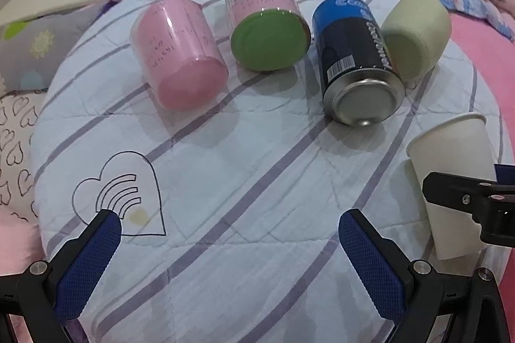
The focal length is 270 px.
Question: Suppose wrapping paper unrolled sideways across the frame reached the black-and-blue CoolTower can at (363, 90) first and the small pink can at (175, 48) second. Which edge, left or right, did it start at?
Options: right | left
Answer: right

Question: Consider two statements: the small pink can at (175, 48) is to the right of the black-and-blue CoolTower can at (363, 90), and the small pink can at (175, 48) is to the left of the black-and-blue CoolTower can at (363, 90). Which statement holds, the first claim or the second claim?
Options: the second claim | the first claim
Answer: the second claim

